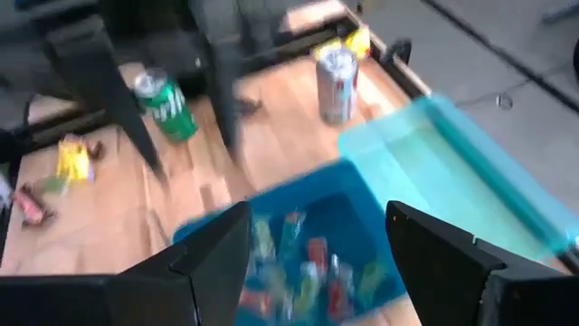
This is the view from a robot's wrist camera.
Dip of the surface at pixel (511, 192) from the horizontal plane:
81 deg
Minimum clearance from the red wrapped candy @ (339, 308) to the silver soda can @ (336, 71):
25.9 cm
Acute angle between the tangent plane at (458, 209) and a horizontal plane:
1 deg
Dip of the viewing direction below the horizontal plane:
56 deg
